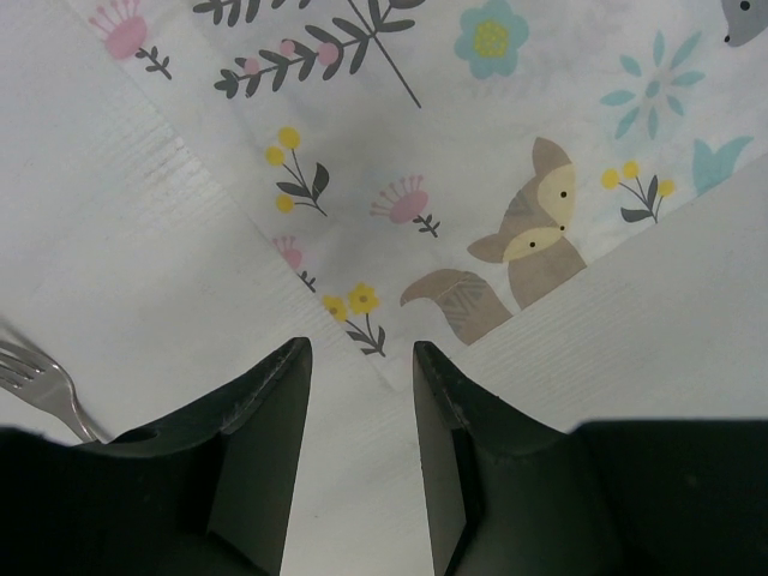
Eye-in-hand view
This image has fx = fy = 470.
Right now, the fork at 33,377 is 16.4 centimetres from the gripper tips.
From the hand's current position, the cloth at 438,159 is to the right.
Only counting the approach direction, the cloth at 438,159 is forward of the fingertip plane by 7.8 centimetres.
